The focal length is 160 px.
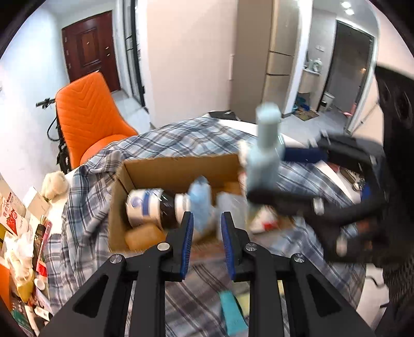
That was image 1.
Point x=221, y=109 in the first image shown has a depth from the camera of 1897 mm.
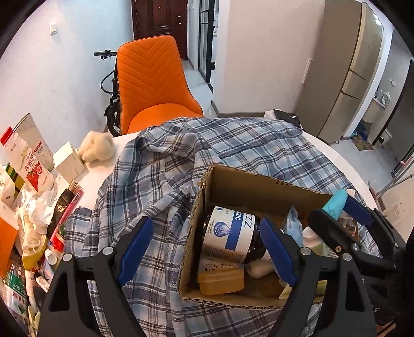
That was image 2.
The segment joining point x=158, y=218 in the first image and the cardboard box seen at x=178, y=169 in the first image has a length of 87 mm.
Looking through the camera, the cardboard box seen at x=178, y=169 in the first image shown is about 238 mm away.
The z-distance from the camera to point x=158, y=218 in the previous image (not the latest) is 178 mm.
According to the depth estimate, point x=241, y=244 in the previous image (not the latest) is 84 mm from the camera.
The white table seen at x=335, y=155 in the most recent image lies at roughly 343 mm from the camera.
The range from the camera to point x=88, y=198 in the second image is 241 mm.
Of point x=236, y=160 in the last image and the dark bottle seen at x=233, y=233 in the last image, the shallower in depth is the dark bottle seen at x=233, y=233 in the last image.
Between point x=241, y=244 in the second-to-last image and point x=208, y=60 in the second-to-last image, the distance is 1745 mm.
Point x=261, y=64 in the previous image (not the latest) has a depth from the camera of 1218 mm.
